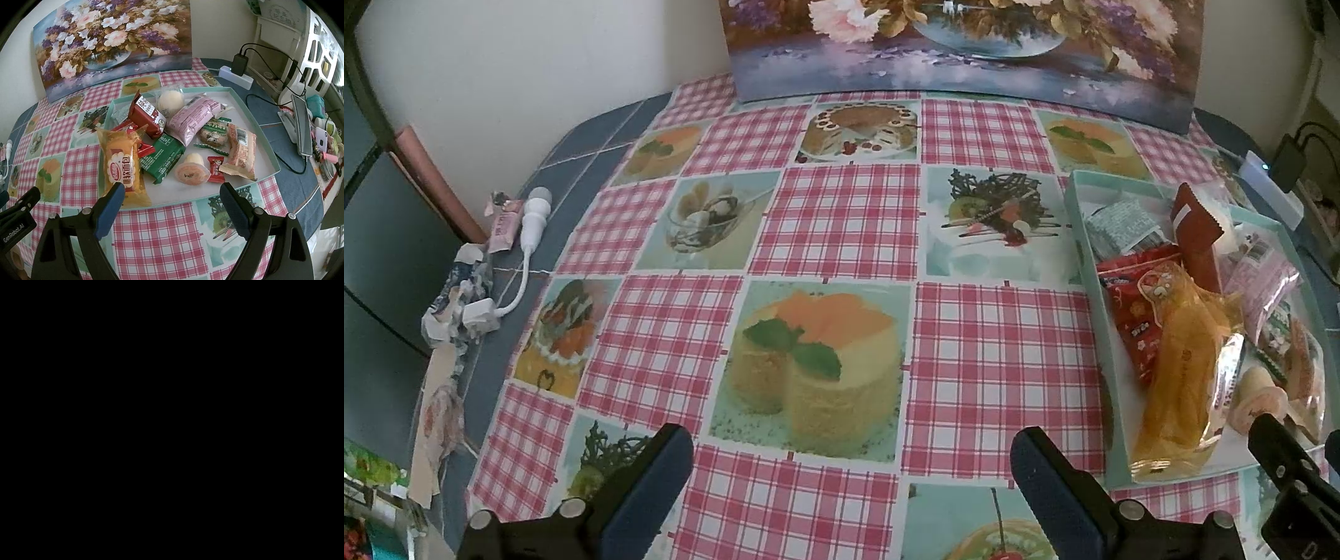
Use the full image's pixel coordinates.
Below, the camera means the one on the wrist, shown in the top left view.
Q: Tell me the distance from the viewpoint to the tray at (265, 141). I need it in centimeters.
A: 20.9 centimeters
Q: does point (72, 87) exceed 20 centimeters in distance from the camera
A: yes
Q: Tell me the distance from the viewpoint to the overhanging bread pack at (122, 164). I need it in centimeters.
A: 14.3 centimeters
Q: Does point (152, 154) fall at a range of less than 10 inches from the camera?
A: yes
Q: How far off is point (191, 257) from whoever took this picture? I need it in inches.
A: 5.3 inches
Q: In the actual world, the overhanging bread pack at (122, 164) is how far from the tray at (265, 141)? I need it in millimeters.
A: 248 millimeters
